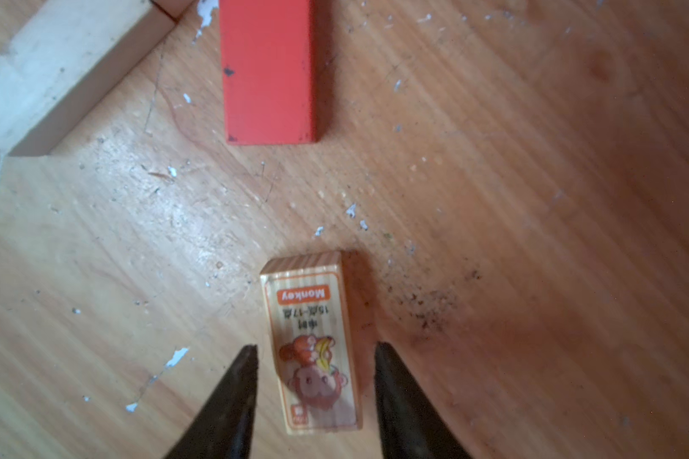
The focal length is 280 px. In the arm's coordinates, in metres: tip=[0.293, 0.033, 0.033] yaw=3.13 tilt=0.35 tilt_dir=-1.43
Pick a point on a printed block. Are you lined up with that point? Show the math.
Printed block: pixel (312, 337)
Where the gripper would land: (320, 350)
Offset right in the picture ≈ -0.002 m
Offset up in the picture ≈ 0.004 m
Picture right, in the arm's axes = (cos(yaw), sin(yaw)) = (cos(3.13), sin(3.13)) = (-1.000, 0.012)
Picture up, in the arm's axes = (-sin(yaw), cos(yaw)) = (-0.012, -1.000)
Move = offset right · picture right + offset up · picture up = -0.002 · (-1.000, 0.012) + 0.004 · (-0.012, -1.000) = (0.002, -0.004) m
Target = tip + move = (0.293, 0.033) + (0.002, -0.004) = (0.295, 0.029) m
Distance to move = √(0.002² + (-0.004)²) = 0.004 m
Lined up (within 0.02 m)? 0.004 < 0.02, so yes
